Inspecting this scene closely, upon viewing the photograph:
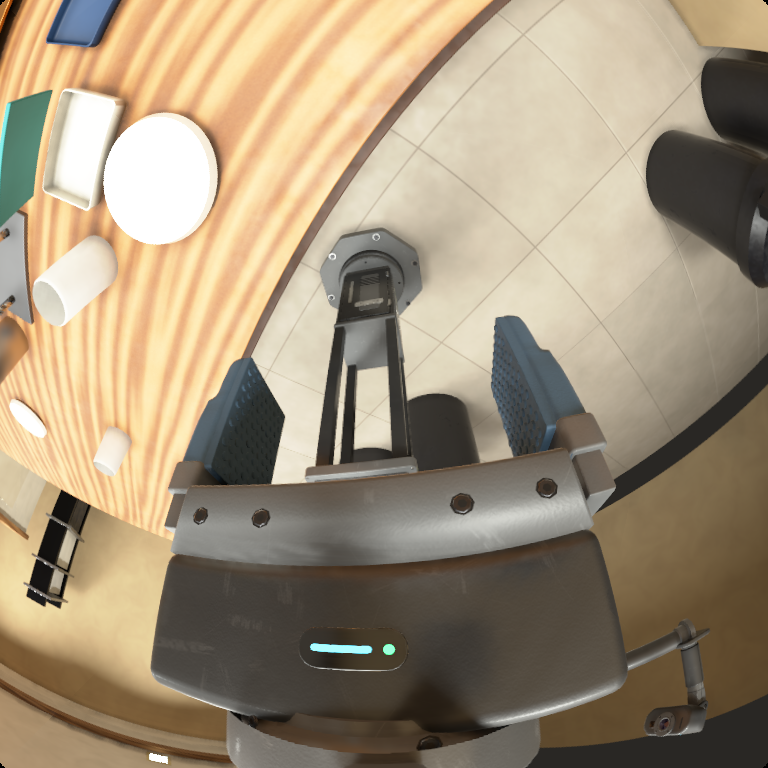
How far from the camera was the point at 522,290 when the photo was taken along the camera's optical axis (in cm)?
127.0

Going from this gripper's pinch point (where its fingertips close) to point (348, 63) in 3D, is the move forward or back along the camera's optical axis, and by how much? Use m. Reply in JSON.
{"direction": "forward", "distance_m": 0.090}

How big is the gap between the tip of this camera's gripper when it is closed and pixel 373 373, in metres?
1.459

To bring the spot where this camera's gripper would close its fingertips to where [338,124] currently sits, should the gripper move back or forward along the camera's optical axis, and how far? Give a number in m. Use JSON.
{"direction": "forward", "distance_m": 0.142}

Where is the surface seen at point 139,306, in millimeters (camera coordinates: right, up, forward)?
(-397, 126, 415)

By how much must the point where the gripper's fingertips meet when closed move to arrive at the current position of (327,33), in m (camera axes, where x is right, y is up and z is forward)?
(-0.056, 0.360, 0.061)

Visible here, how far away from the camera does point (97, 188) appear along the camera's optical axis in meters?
0.257

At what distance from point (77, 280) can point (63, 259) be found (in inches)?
1.81

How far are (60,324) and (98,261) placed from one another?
105mm

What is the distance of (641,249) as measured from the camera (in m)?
1.076

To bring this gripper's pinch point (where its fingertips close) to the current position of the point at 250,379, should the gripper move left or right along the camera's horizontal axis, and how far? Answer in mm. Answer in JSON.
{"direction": "left", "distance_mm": 49}

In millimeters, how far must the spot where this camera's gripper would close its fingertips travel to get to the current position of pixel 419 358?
1413

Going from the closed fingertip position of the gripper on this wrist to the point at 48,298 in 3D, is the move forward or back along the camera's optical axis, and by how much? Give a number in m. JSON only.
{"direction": "forward", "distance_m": 0.147}

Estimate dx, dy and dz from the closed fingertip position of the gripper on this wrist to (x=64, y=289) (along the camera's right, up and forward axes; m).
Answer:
(-0.407, 0.116, 0.129)

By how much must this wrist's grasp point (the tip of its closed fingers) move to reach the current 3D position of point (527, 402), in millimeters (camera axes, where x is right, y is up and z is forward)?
(45, -10, -41)

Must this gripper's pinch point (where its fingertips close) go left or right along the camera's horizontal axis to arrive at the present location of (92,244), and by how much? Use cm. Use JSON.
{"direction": "left", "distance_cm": 42.1}

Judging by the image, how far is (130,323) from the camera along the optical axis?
0.435 meters

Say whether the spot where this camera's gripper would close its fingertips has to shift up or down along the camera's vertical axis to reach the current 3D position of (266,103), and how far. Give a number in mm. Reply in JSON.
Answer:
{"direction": "up", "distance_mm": 303}

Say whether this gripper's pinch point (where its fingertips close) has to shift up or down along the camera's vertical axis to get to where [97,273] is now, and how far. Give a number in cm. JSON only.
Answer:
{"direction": "up", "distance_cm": 15.2}

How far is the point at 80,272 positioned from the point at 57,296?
0.079 metres
